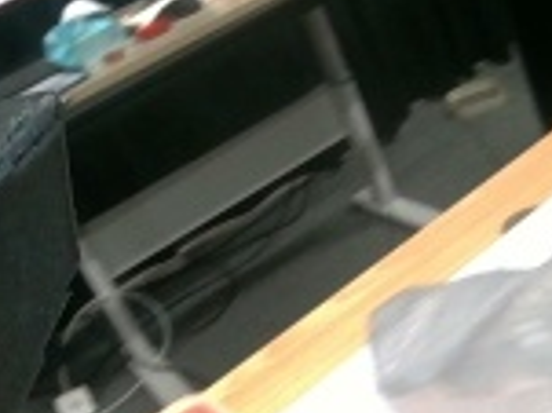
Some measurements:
Point 195,5 sits 147cm from the camera.
Taking depth into account, point 254,199 and point 411,180 are 47cm apart.
The camera is separated from point 286,155 by 198cm.
The nearer to the camera, of point 89,345 and point 411,180, is point 89,345.
Depth comparison of point 297,140 and point 254,199: the farther is point 254,199.
The range from the camera to point 213,338 is 191cm.
